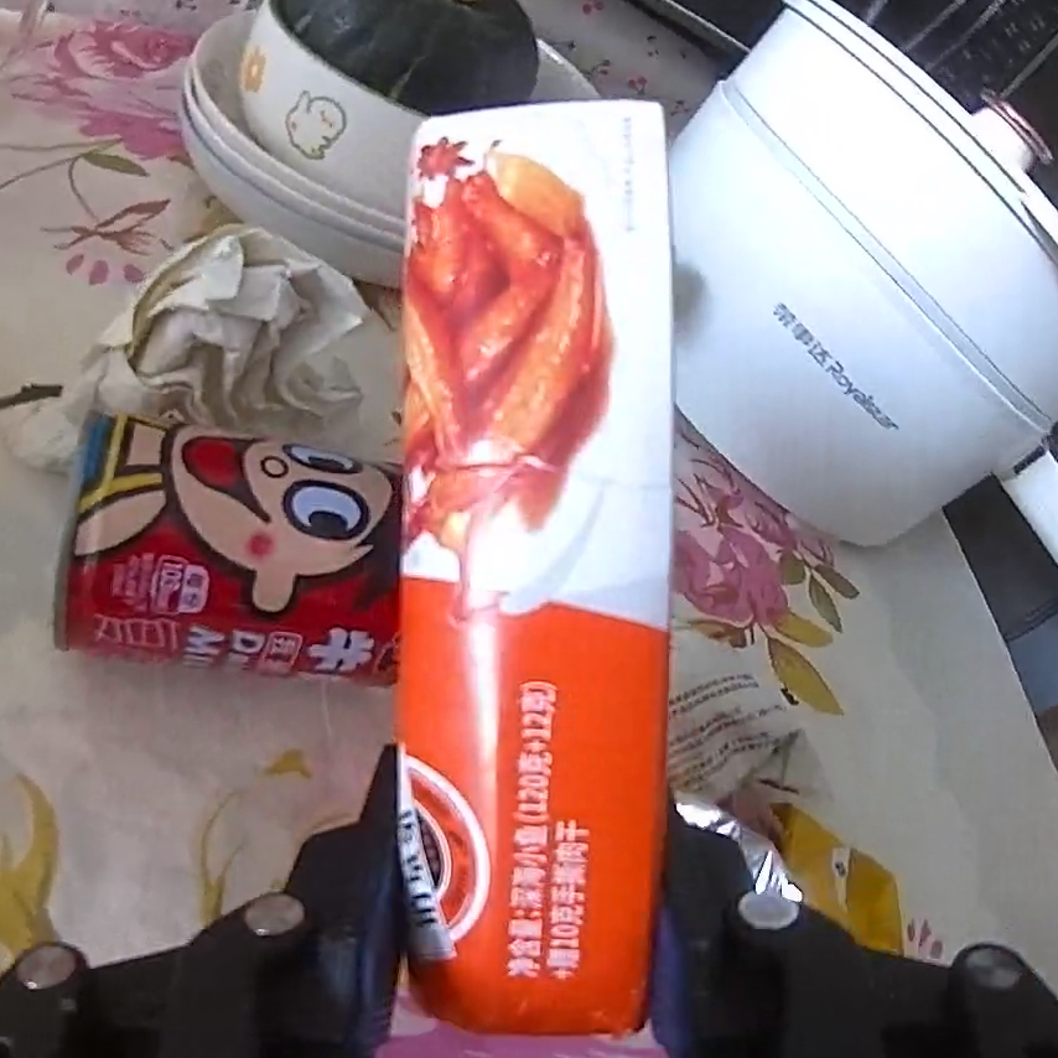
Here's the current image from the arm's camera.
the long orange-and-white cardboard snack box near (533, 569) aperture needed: 3.2 centimetres
